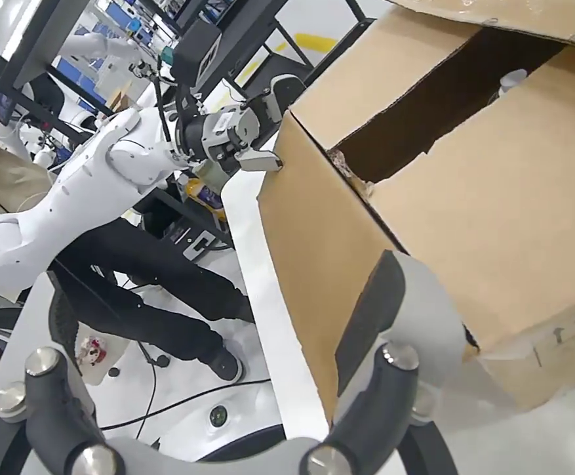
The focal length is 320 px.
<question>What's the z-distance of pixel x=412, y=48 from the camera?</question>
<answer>270 mm</answer>
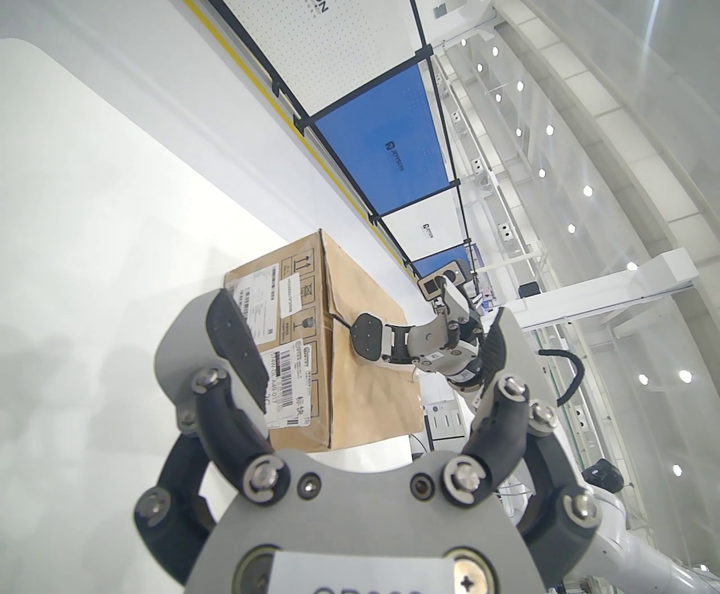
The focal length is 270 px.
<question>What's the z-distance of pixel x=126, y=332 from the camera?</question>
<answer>252 mm</answer>
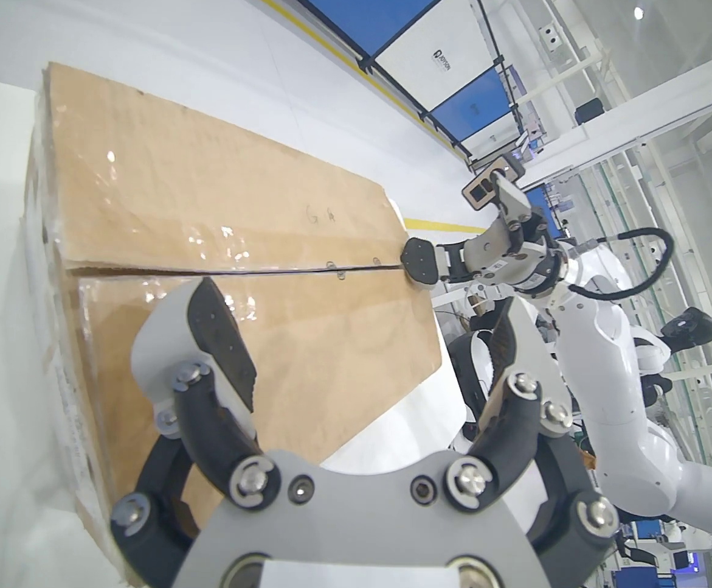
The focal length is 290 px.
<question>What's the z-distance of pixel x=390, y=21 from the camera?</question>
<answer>2200 mm</answer>
